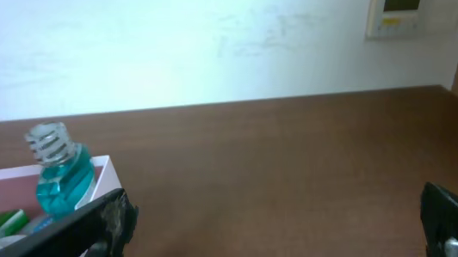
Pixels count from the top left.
Query: In which direction and by how much should the end effector translate sideways to align with the bottle?
Result: Left 19.7 centimeters.
Query: What forward advance puts the fingertips level with the bottle?
Result: 13.8 centimeters.
Query: How far must you still advance to be level with the green packet?
Result: 18.1 centimeters.
Query: Work out how much the end effector should move sideways and vertically to point at the green packet.
Result: Left 32.2 centimeters, then down 21.1 centimeters.
